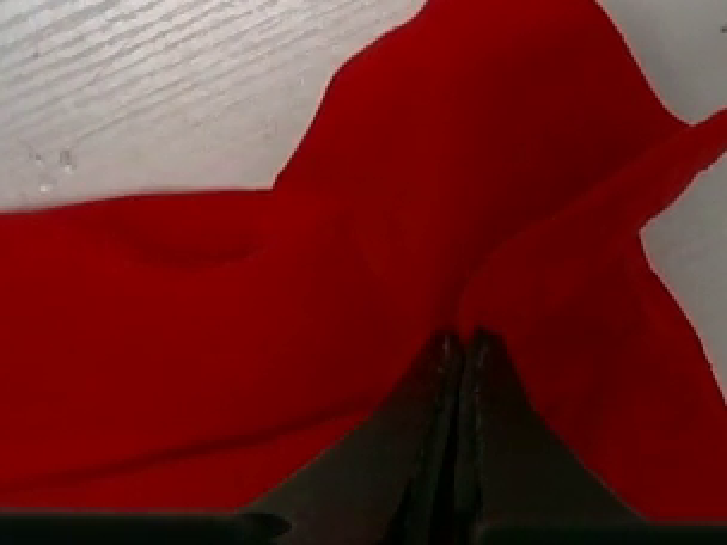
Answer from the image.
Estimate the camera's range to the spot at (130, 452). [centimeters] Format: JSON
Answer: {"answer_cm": 21.6}
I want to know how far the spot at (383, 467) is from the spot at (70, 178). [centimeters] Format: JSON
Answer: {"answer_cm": 13.3}
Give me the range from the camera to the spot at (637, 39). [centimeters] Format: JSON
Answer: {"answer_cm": 18.8}
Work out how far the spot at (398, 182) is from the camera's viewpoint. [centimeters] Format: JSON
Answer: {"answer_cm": 19.3}
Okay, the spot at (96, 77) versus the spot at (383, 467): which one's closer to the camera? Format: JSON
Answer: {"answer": "spot at (383, 467)"}
